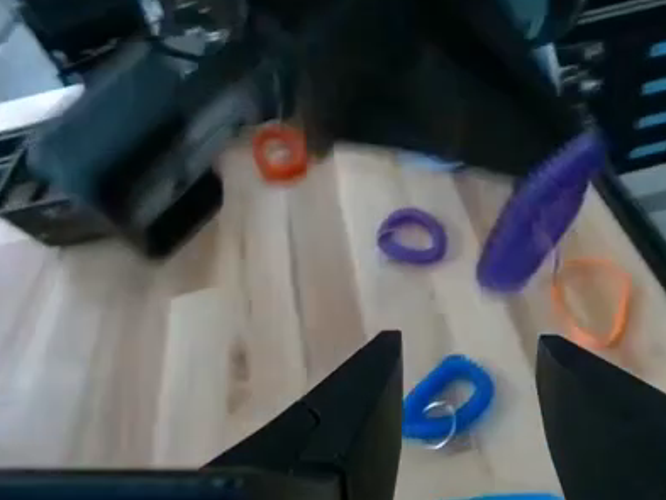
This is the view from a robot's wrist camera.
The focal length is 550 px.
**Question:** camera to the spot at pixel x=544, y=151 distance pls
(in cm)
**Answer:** 13.7 cm

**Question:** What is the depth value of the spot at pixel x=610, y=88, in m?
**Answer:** 0.548 m

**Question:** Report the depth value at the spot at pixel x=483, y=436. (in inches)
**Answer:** 10.9 in

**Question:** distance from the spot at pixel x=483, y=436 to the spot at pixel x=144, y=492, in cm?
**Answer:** 27.0 cm

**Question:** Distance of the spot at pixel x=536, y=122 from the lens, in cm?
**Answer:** 13.7 cm

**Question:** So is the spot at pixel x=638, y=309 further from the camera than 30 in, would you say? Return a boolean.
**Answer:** False

